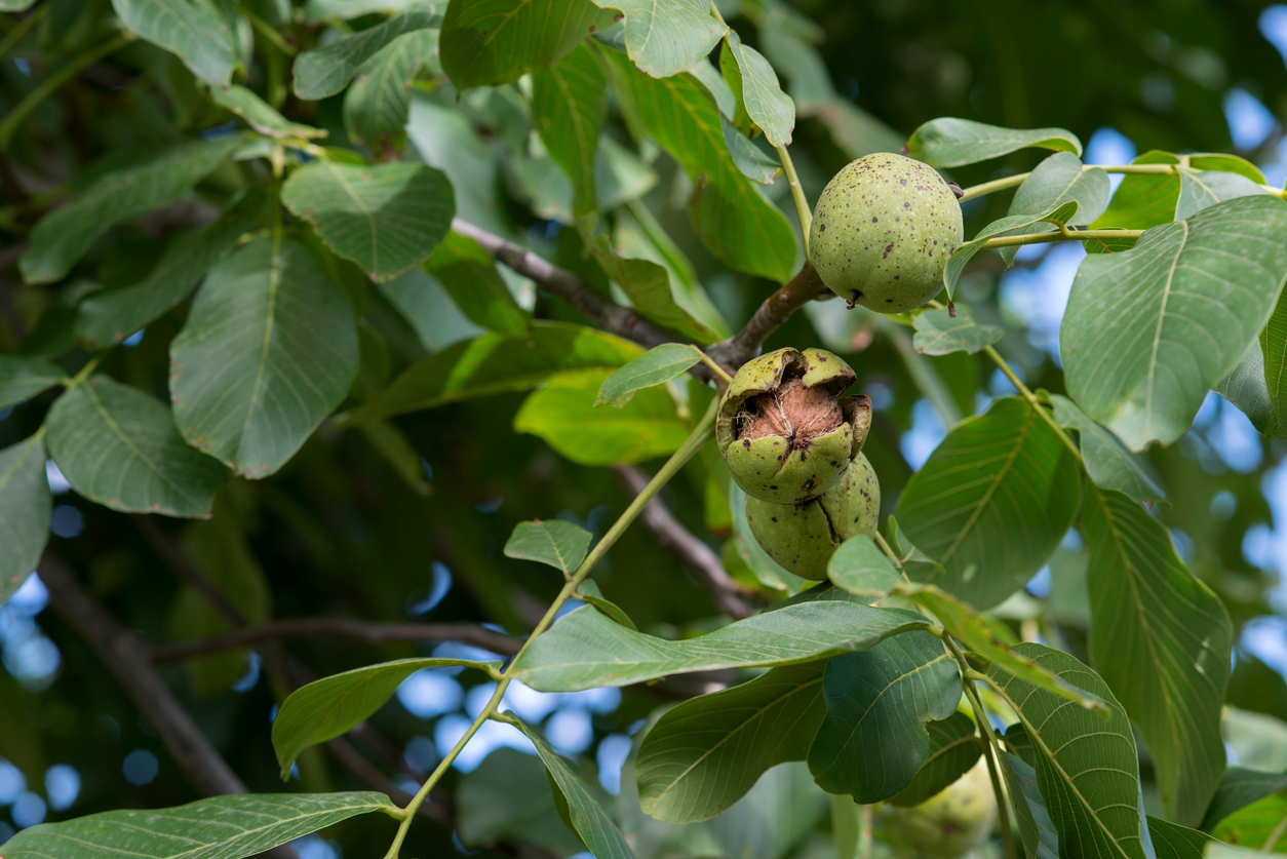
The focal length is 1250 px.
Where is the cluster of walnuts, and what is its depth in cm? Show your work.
Pixel: (809, 388)
Edge pixels: (770, 554), (905, 160)
Size in the image = √((905 - 770)² + (554 - 160)²) = 416 px
Real size ≈ 13.0 cm
Distance = focal length × real size / size in the image = 1250 × 13.0 / 416 = 39.1 cm
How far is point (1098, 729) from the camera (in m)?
0.37
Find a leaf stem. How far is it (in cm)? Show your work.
Pixel: (796, 196)
Edge pixels: (783, 146), (809, 258)
Size in the image = √((809 - 783)² + (258 - 146)²) = 115 px
Real size ≈ 4.0 cm
Distance = focal length × real size / size in the image = 1250 × 4.0 / 115 = 43.5 cm
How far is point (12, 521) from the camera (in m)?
0.49
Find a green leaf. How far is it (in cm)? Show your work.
Pixel: (723, 647)
Edge pixels: (517, 662), (923, 620)
Size in the image = √((923 - 517)² + (662 - 620)²) = 408 px
Real size ≈ 11.9 cm
Distance = focal length × real size / size in the image = 1250 × 11.9 / 408 = 36.5 cm
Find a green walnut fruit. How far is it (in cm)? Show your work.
Pixel: (885, 232)
Edge pixels: (865, 307), (906, 157)
Size in the image = √((906 - 865)² + (307 - 157)²) = 156 px
Real size ≈ 4.8 cm
Distance = focal length × real size / size in the image = 1250 × 4.8 / 156 = 38.5 cm
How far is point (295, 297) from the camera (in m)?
0.52
